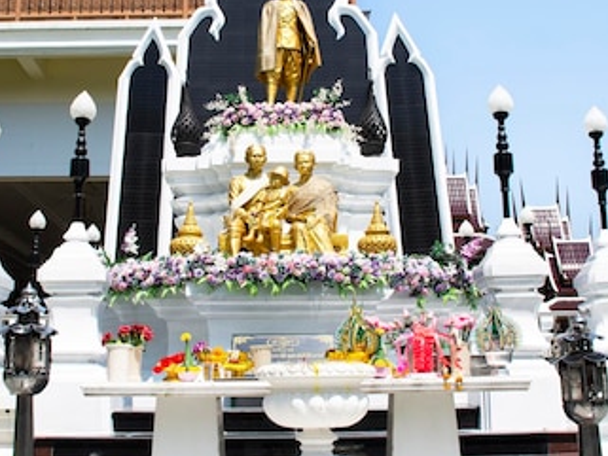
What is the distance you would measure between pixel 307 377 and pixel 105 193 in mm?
15404

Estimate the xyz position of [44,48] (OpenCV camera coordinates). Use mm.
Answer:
(-4507, -3123, 15960)

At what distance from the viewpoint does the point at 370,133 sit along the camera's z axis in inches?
434

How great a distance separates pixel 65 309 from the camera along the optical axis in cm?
754

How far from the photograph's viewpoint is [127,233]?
10.0 metres

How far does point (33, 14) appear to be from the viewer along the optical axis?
1628cm

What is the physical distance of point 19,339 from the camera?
564cm

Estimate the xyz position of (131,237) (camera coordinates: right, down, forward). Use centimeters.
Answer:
(-180, 10, 968)

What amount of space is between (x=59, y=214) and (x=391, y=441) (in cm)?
1702

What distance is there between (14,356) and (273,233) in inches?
145

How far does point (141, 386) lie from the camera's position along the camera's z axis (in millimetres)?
4967

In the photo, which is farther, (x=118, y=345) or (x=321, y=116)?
(x=321, y=116)

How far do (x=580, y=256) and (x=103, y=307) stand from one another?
2306cm

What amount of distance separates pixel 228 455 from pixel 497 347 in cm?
230

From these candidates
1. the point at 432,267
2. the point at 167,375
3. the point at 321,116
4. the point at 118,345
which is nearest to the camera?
the point at 167,375

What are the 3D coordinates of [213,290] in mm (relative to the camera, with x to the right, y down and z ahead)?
(-793, 542, 8136)

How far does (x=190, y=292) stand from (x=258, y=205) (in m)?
1.35

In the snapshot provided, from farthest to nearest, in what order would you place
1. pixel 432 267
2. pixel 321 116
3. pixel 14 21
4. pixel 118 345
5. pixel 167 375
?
pixel 14 21
pixel 321 116
pixel 432 267
pixel 118 345
pixel 167 375

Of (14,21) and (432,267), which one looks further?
(14,21)

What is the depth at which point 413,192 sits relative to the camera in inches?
438

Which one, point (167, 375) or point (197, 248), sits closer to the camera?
point (167, 375)

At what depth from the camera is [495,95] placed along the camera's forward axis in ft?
29.8

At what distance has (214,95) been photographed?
11.5 metres
